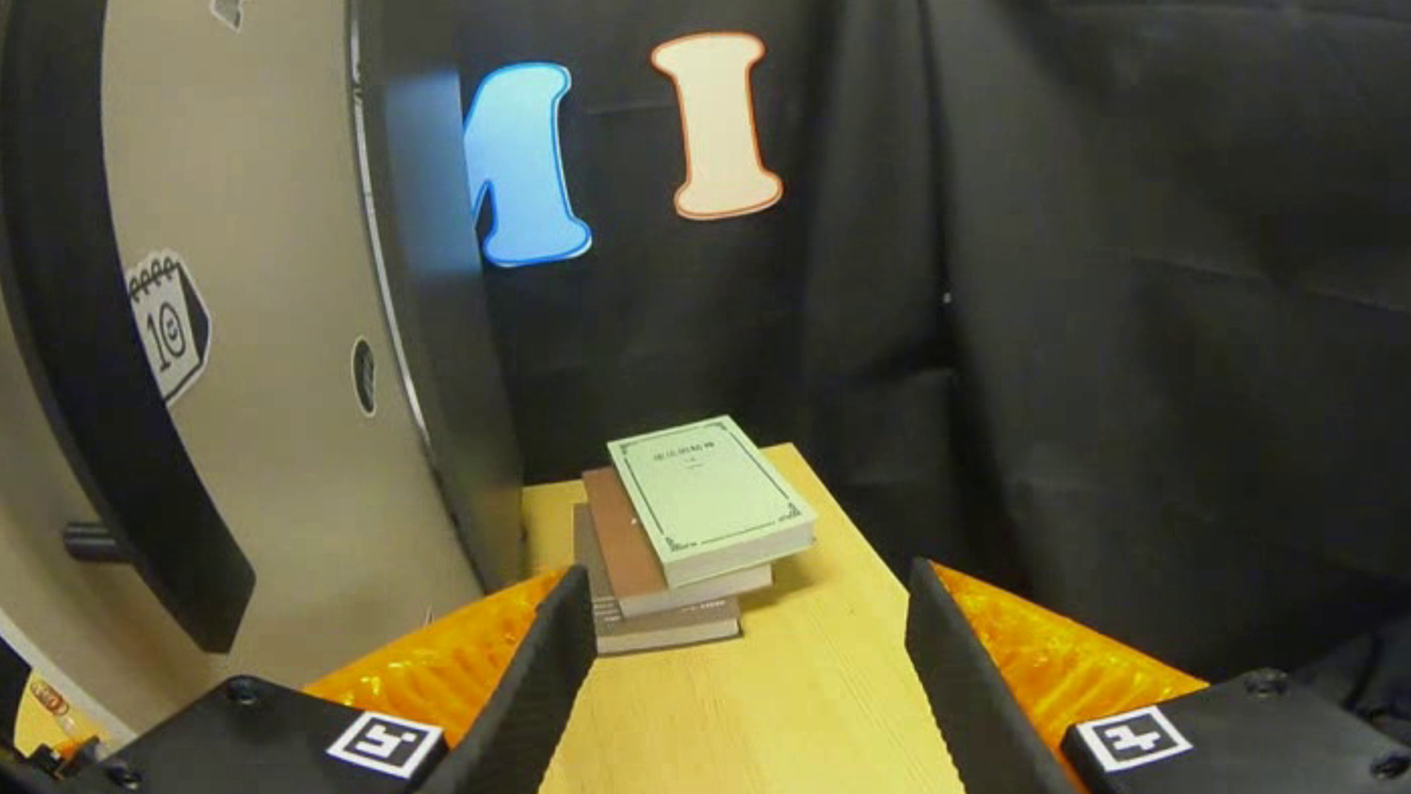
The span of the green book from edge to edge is 153 mm.
